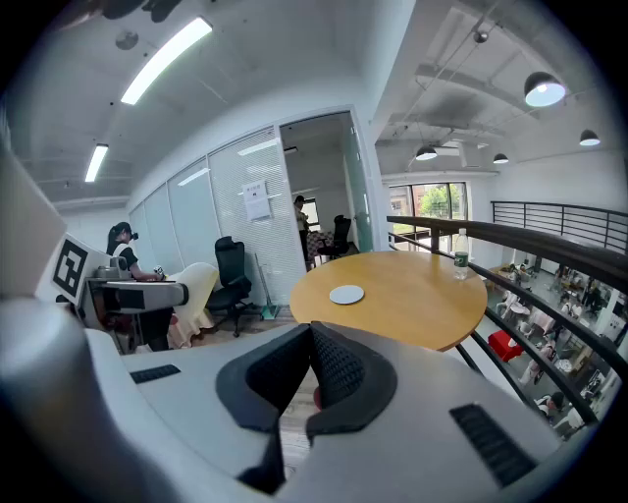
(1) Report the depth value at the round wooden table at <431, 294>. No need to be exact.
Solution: 19 inches
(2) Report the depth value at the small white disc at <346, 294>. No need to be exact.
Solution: 25 inches
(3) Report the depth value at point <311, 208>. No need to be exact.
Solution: 185 inches
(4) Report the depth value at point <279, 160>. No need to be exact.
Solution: 64 inches
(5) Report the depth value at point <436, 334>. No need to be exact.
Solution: 12 inches
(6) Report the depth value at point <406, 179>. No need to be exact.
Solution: 158 inches
